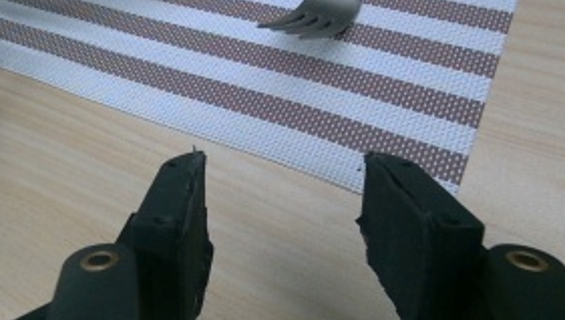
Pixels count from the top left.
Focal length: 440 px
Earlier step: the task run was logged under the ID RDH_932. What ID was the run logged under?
The run was logged under RDH_932.
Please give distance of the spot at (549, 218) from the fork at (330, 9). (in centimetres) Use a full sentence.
Taking depth into account, the spot at (549, 218) and the fork at (330, 9) are 11.0 cm apart.
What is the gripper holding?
The gripper isn't holding anything.
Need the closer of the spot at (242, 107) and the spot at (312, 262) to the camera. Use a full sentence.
Between the spot at (242, 107) and the spot at (312, 262), the one more in the foreground is the spot at (312, 262).
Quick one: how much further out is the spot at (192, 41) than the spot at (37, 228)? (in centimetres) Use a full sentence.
Measured from the camera, the spot at (192, 41) sits behind the spot at (37, 228) by 3.6 cm.
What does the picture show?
A black two-fingered gripper is open above a light wooden table, with the tines of a metal fork visible on a striped brown and white placemat.
